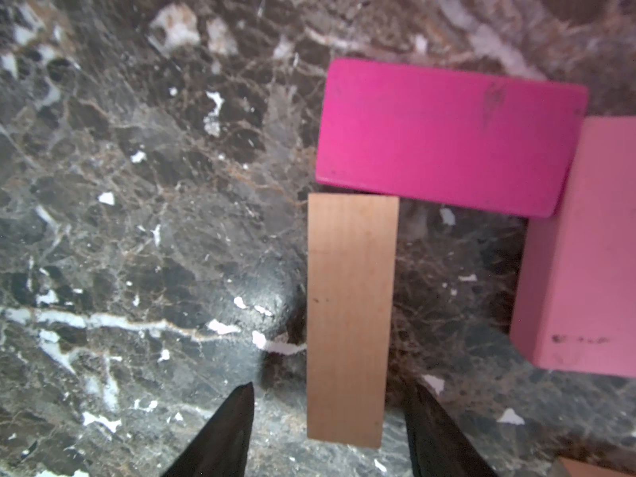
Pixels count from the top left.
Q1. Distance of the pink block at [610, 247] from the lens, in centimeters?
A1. The depth is 6.3 cm.

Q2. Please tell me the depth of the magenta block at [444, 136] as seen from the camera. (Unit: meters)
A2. Roughly 0.065 m from the viewpoint.

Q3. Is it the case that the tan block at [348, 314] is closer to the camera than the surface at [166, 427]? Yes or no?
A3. yes

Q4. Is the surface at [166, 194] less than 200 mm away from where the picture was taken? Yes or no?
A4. yes

